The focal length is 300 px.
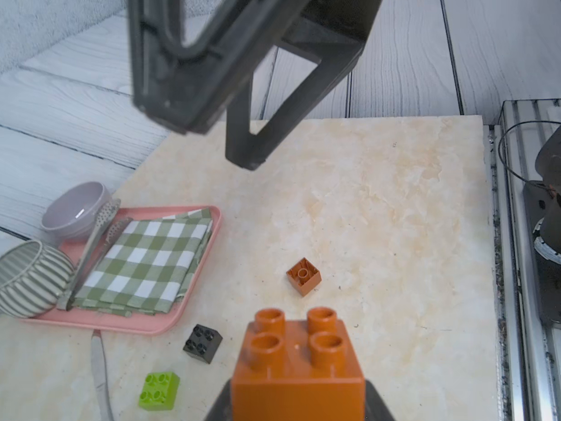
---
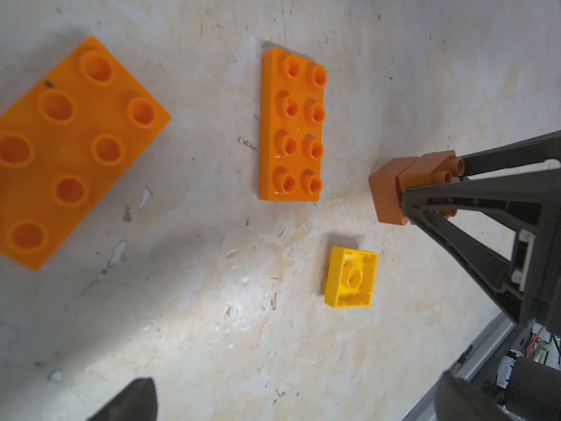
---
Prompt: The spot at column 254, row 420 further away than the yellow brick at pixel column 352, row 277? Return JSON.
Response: {"estimate": false}

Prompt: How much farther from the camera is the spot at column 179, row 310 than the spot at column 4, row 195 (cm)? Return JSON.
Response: {"estimate_cm": 4.2}

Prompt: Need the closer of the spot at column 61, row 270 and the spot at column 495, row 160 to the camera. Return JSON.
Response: {"estimate": "spot at column 61, row 270"}

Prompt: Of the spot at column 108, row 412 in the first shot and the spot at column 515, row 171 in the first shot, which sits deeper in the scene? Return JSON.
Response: {"estimate": "spot at column 515, row 171 in the first shot"}

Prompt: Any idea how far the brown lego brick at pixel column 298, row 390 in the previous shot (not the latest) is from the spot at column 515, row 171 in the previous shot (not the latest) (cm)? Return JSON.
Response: {"estimate_cm": 49.3}

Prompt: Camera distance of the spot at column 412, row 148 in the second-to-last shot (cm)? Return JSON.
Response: {"estimate_cm": 51.1}

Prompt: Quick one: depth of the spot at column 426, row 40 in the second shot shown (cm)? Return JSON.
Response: {"estimate_cm": 21.6}

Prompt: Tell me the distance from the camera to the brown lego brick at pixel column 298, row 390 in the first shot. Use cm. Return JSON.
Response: {"estimate_cm": 6.4}

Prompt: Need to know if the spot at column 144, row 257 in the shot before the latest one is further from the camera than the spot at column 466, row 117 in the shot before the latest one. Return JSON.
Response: {"estimate": false}

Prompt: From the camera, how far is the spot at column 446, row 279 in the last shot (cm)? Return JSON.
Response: {"estimate_cm": 26.8}

